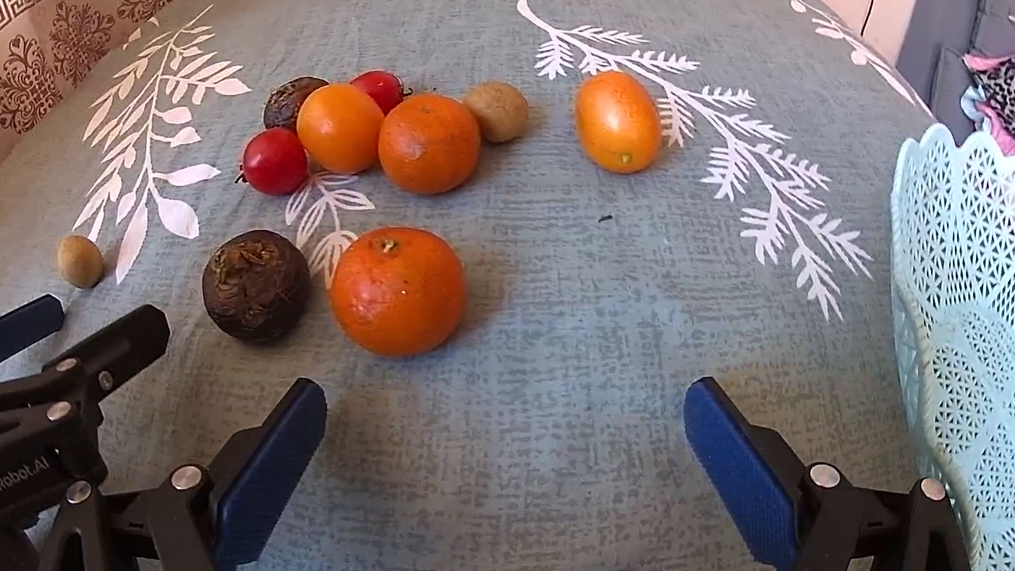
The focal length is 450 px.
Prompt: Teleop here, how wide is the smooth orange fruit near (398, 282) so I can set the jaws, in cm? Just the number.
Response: 3.9

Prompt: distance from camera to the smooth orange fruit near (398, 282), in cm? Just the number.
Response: 11.4

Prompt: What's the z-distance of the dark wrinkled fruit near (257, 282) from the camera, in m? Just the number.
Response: 0.130

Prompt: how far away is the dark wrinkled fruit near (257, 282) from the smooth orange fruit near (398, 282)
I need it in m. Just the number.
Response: 0.054

